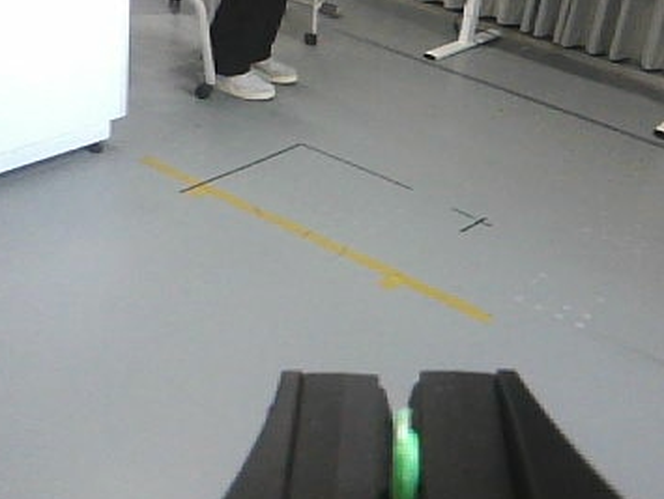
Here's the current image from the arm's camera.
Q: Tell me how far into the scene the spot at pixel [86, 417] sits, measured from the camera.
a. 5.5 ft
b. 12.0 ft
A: a. 5.5 ft
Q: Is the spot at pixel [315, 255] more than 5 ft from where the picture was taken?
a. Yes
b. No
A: a. Yes
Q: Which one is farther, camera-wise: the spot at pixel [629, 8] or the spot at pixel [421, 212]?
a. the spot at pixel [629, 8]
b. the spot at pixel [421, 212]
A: a. the spot at pixel [629, 8]
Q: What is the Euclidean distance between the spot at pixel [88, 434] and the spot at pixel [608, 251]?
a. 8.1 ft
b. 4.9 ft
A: b. 4.9 ft
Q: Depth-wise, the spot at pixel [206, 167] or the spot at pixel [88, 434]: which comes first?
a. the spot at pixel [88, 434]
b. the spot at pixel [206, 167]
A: a. the spot at pixel [88, 434]
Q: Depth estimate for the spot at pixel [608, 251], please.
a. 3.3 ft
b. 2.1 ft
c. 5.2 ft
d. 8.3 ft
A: d. 8.3 ft
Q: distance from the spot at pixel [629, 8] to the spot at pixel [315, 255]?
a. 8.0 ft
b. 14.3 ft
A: a. 8.0 ft
